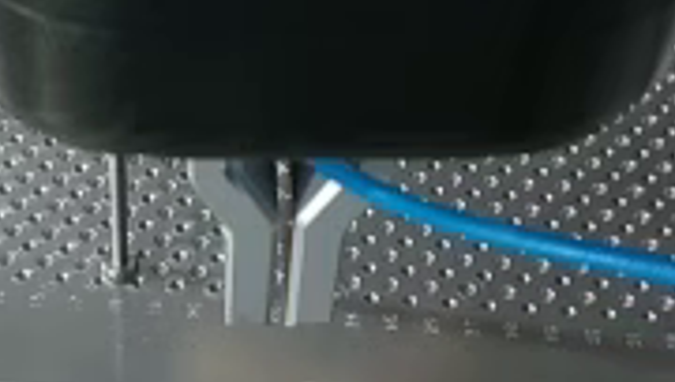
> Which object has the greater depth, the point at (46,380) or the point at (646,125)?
Looks like the point at (646,125).
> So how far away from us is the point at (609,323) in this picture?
Roughly 60 centimetres.
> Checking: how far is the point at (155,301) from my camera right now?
The point at (155,301) sits about 57 centimetres away.
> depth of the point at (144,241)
Somewhere near 60 centimetres.
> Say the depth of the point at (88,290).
Close to 57 centimetres.
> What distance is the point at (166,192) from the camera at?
It's roughly 62 centimetres from the lens.
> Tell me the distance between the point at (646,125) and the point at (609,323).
That's roughly 16 centimetres.
